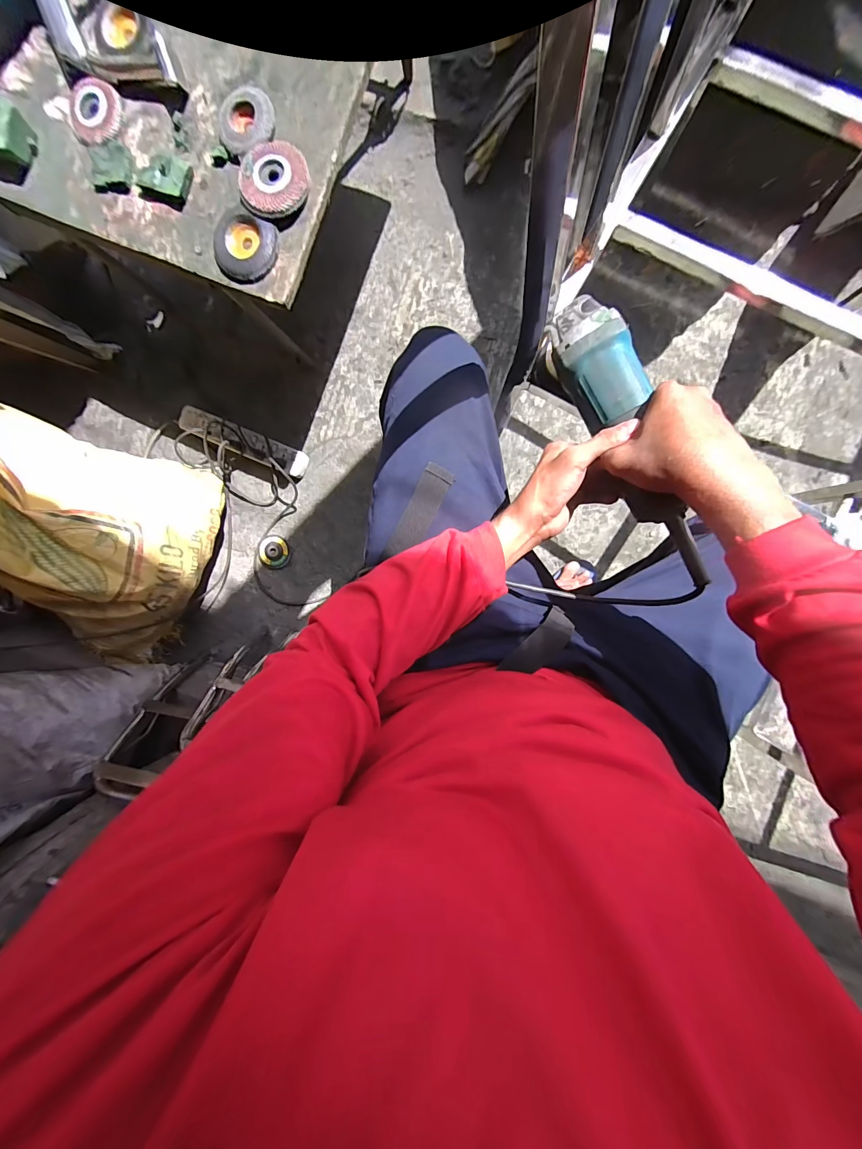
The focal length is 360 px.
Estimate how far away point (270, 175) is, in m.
0.484
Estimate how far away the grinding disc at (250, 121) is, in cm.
49.7
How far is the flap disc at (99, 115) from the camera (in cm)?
52.7
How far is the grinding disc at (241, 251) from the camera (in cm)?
51.2
